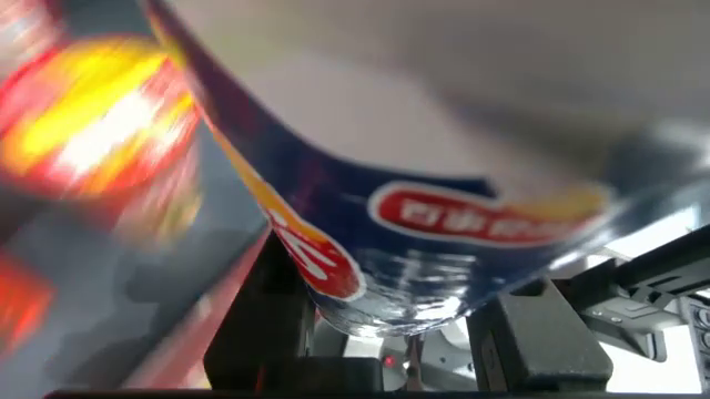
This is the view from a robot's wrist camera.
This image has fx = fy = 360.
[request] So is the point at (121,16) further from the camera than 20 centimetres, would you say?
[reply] Yes
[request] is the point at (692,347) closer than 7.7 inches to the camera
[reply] No
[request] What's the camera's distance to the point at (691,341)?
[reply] Approximately 40.6 centimetres.
